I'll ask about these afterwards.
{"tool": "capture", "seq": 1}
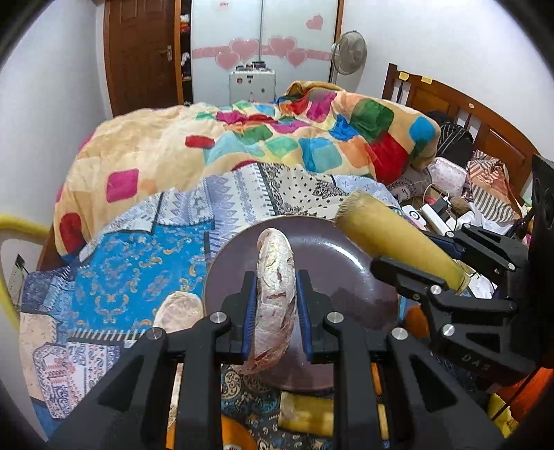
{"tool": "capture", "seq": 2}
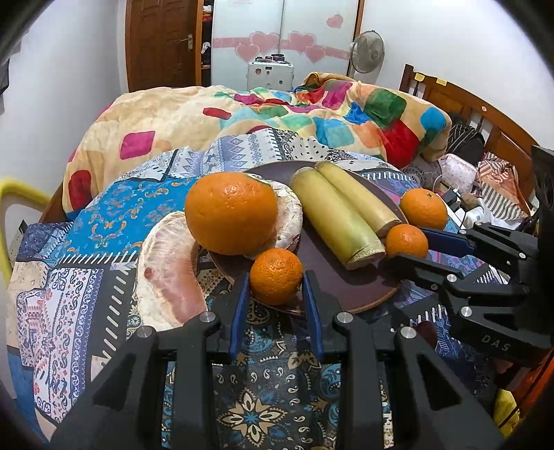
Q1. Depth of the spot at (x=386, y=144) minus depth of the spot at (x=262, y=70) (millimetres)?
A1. -795 millimeters

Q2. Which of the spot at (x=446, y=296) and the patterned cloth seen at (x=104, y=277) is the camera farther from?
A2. the patterned cloth seen at (x=104, y=277)

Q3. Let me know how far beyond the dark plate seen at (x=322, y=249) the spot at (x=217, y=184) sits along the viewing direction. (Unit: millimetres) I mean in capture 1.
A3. 149 millimeters

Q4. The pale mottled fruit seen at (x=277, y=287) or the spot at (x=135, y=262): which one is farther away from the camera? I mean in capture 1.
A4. the spot at (x=135, y=262)

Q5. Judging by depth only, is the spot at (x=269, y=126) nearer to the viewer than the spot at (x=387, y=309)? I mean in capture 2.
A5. no

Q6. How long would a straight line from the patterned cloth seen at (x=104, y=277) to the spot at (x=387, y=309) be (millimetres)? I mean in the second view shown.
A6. 250 millimeters

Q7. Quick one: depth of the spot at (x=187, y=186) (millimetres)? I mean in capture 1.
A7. 420 millimeters

